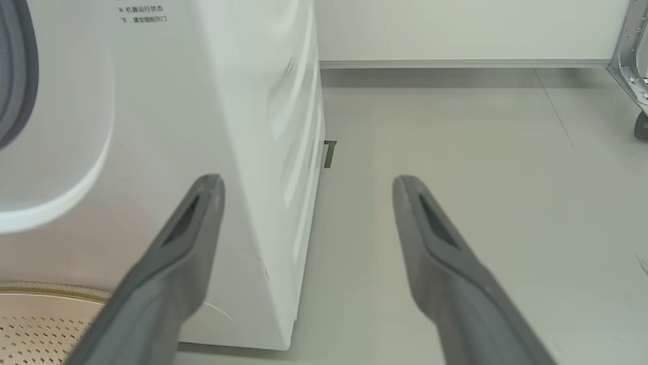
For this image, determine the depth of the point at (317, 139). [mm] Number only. 775
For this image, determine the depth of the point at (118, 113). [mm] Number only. 295
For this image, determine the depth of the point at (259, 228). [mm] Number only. 376
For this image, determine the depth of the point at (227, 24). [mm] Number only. 292
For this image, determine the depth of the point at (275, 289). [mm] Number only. 439
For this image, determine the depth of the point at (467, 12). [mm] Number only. 842
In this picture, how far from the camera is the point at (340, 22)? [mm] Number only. 874
